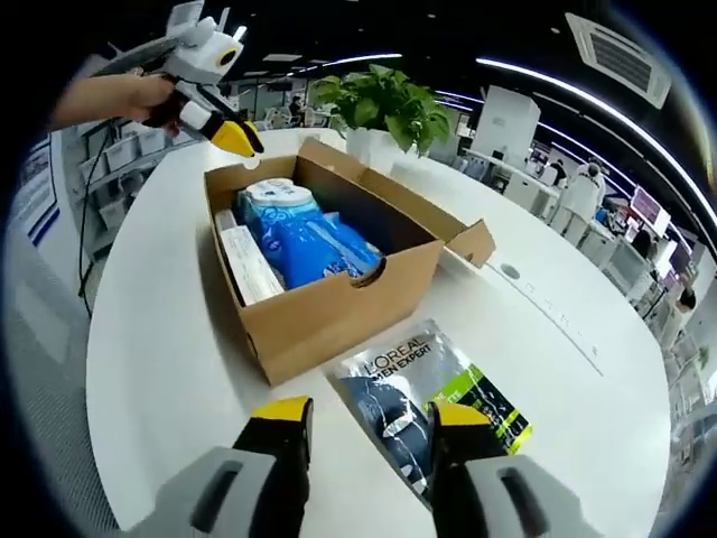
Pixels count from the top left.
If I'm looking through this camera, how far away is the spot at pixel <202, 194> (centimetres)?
37.9 centimetres
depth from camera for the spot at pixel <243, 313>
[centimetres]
9.8 centimetres
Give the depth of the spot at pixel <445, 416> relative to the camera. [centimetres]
8.8 centimetres
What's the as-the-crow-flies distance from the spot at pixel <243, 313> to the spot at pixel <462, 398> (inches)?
7.0 inches
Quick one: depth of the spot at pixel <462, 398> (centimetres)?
17.5 centimetres
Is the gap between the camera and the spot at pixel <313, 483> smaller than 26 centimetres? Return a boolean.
True
